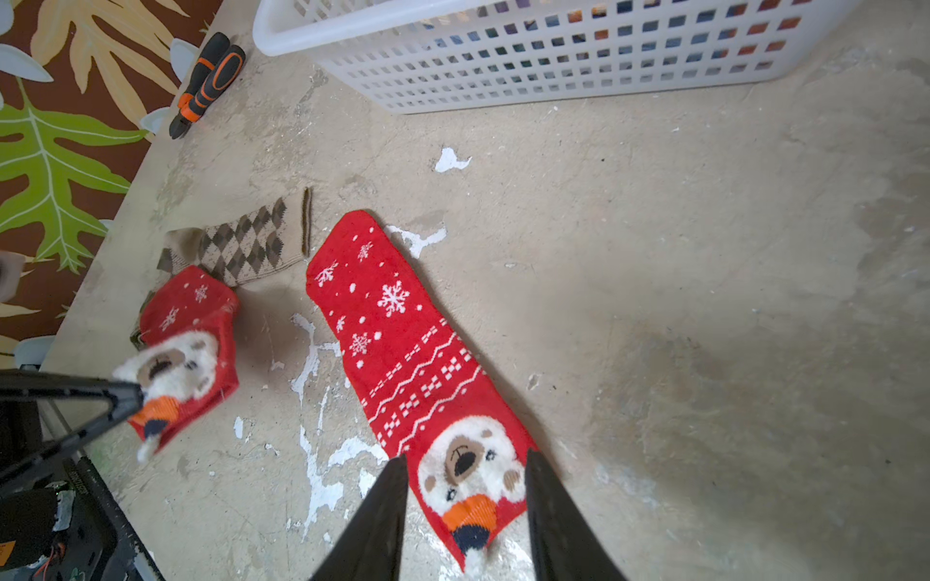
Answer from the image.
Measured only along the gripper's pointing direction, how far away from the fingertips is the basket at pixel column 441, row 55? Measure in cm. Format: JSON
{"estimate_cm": 17.2}
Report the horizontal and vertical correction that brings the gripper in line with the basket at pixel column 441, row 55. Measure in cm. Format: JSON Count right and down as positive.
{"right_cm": -1.5, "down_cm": -11.8}
